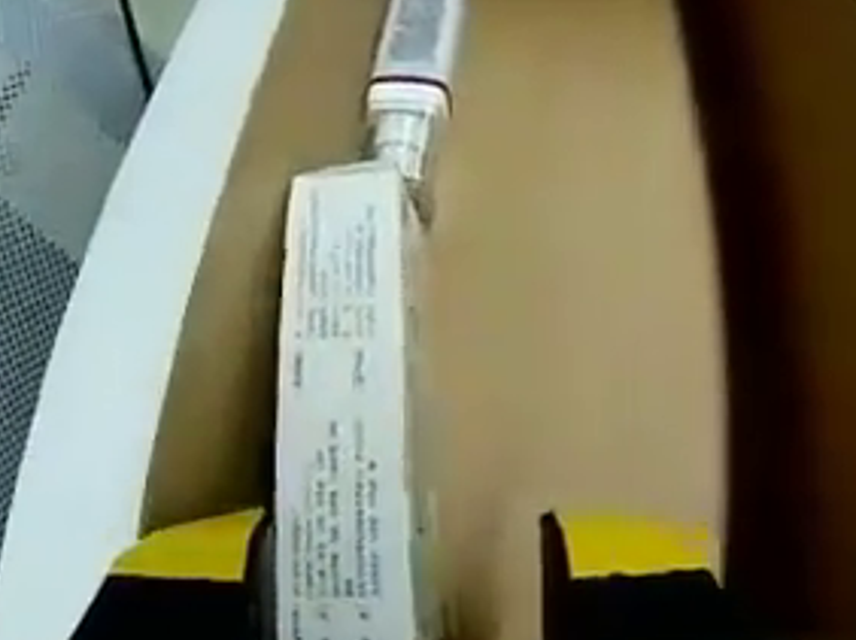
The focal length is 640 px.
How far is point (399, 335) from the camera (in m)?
0.130
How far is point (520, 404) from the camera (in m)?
0.181
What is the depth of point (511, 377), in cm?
18.6
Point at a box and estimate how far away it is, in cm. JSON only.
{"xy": [359, 620], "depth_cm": 9.7}
